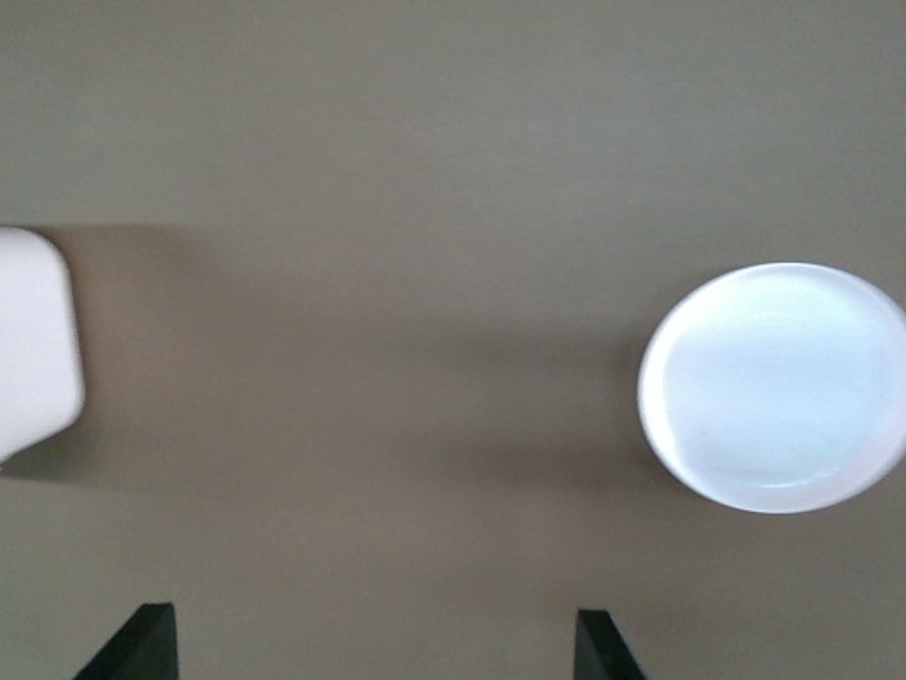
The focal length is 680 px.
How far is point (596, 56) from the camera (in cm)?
48.6
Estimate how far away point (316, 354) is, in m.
0.590
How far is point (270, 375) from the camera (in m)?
0.605
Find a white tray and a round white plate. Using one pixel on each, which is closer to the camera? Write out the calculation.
White tray: at (39, 332), depth ~ 59.5 cm
Round white plate: at (782, 389), depth ~ 49.4 cm
Comparison: 49.4 < 59.5
Closer to the camera: round white plate
